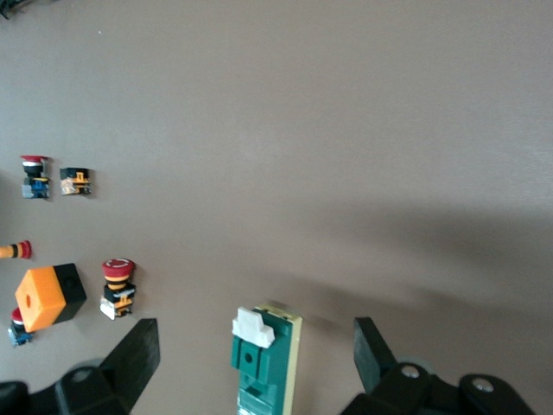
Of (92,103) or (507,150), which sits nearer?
(507,150)

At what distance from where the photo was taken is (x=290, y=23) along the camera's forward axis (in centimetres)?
30.7

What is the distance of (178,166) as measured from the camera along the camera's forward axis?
40.1cm

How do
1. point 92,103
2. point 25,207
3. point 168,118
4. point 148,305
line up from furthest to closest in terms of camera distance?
point 25,207, point 92,103, point 148,305, point 168,118

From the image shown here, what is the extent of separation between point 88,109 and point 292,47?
0.38 metres

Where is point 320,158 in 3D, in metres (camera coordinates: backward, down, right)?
(-0.294, -0.044, 0.037)

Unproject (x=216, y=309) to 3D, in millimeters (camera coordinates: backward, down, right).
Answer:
(-372, 112, -70)

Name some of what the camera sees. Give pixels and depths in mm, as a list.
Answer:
- load switch (259, 362): 281 mm

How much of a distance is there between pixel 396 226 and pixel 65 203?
55.8 centimetres

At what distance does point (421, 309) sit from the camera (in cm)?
25.0

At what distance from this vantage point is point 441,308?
242mm

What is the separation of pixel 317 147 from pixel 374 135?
0.05 meters

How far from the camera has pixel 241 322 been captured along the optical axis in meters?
0.28

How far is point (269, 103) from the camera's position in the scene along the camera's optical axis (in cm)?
32.3

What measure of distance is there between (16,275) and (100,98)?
0.48m

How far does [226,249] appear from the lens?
36.0 cm

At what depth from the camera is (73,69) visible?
0.54 metres

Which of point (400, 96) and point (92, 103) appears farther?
point (92, 103)
